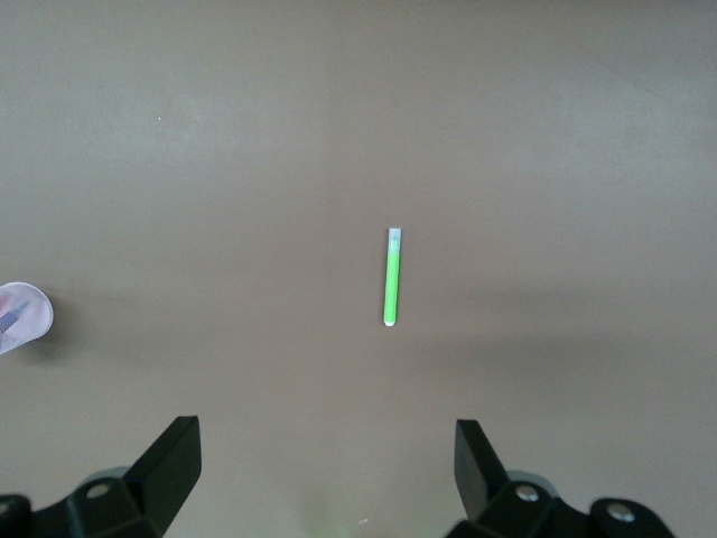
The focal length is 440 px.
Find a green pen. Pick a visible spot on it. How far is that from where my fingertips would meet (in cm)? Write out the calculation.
Where the fingertips would meet: at (332, 428), depth ≈ 16.4 cm
Green pen: at (394, 232), depth ≈ 57.4 cm
Ahead = object depth − fingertip depth = 57.4 − 16.4 = 41.0 cm
Right of the fingertips ≈ 5.5 cm
Down from the fingertips ≈ -11.0 cm
Distance = √(ahead² + right² + down²) = √(41.0² + 5.5² + (-11.0)²) = 42.8 cm
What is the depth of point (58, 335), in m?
0.60
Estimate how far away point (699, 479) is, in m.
0.65
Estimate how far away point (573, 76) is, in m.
0.54
